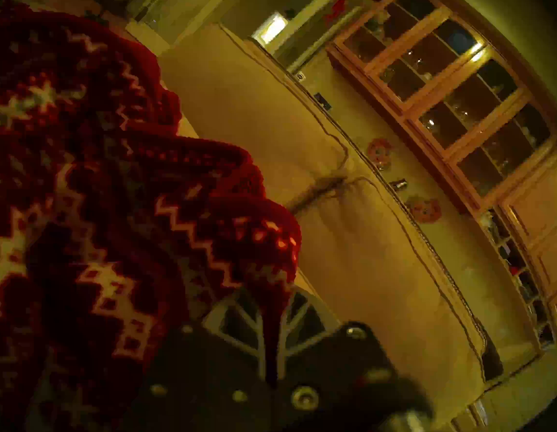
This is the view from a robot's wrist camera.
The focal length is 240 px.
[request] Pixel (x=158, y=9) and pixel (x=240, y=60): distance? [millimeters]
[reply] Approximately 3432 mm.
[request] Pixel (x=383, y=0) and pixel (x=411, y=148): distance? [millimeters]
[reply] Approximately 1238 mm.
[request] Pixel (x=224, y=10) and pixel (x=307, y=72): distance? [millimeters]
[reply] Approximately 1650 mm.
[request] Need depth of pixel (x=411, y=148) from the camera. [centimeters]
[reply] Looks like 177.2 cm.
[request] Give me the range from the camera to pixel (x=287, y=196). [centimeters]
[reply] 53.7 cm, roughly.
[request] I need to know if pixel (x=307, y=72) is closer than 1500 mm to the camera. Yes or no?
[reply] no
